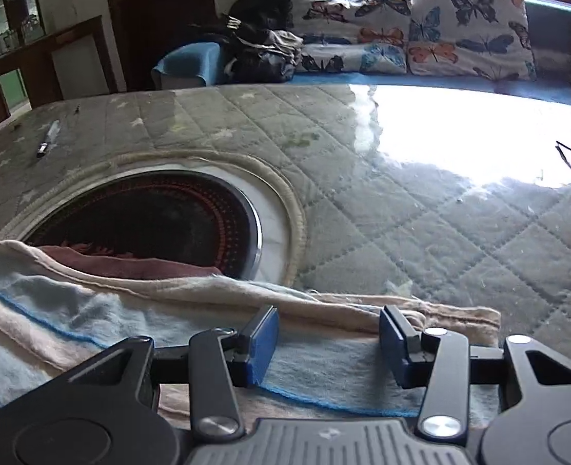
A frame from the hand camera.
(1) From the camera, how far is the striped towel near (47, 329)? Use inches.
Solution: The depth is 8.0 inches.
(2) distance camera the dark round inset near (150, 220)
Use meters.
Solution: The camera is 0.289 meters from the dark round inset near (150, 220).
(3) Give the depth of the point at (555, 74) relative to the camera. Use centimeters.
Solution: Estimated at 132.7 centimeters.
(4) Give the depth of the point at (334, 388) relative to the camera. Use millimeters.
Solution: Depth: 148 millimeters.
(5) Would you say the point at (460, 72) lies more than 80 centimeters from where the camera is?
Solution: yes
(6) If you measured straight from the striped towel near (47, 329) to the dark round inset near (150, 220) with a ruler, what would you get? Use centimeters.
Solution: 12.0 centimeters
